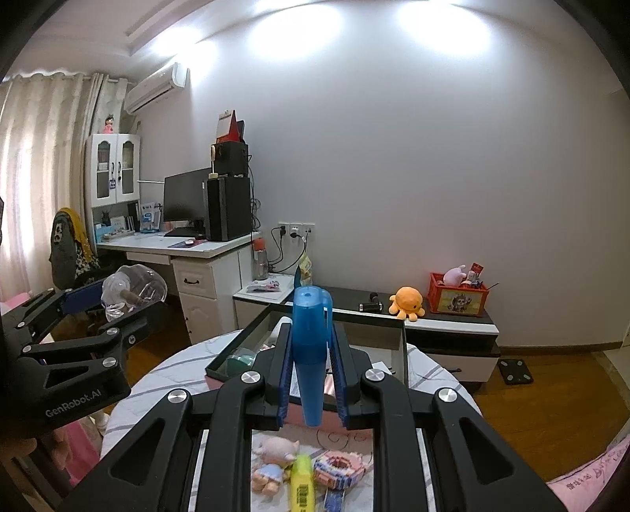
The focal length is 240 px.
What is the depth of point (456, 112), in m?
0.987
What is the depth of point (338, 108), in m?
1.198
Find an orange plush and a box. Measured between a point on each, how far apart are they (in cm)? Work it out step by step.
Orange plush: at (408, 299), depth ≈ 111.6 cm
Box: at (445, 299), depth ≈ 113.0 cm
Difference in the image plane ≈ 23.0 cm
Depth difference = 113.0 − 111.6 = 1.4 cm
Straight-line distance = √(difference in the image plane² + depth difference²) = √(23.0² + 1.4²) = 23.0 cm
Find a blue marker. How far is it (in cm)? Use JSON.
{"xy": [311, 331], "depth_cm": 9.7}
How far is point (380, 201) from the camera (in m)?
1.299
